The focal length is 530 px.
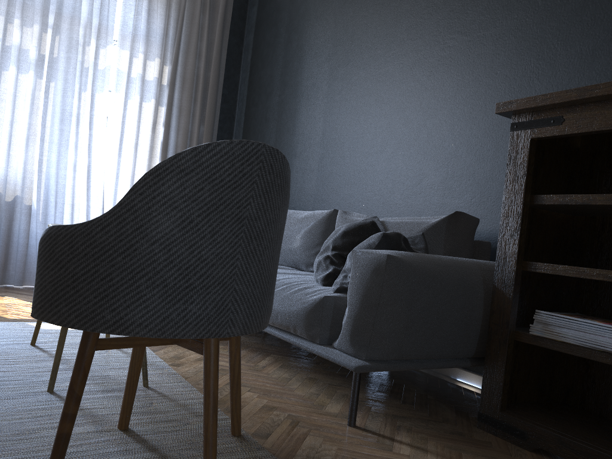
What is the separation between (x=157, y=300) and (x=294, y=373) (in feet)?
4.40

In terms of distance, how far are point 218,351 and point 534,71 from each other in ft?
6.25

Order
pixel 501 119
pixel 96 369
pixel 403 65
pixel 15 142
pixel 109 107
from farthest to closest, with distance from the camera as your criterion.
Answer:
pixel 109 107, pixel 15 142, pixel 403 65, pixel 501 119, pixel 96 369

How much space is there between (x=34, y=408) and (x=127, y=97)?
3269mm

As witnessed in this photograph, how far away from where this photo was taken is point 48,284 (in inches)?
46.1

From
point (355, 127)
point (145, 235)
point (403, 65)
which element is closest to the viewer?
point (145, 235)

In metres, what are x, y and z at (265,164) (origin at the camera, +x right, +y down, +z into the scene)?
(-0.09, -0.17, 1.21)

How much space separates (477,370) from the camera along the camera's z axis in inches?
96.0

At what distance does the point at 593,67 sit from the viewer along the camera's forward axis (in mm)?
2106

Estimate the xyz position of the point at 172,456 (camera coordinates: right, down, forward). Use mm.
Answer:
(-347, 567, 1377)

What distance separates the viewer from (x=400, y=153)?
3036 millimetres

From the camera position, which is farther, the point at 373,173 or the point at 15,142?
the point at 15,142

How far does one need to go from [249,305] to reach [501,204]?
1560 mm

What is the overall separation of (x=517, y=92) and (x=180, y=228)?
187cm

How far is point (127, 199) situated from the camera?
3.69 feet

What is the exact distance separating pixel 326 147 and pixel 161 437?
2.57 meters

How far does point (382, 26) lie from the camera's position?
3290 mm

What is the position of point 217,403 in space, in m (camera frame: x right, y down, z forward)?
(-0.21, 0.39, 1.26)

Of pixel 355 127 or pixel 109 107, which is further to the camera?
pixel 109 107

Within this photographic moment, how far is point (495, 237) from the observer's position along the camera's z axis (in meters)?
2.43

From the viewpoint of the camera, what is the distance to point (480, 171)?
253 centimetres

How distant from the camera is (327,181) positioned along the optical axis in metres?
3.64

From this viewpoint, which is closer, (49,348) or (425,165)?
(49,348)
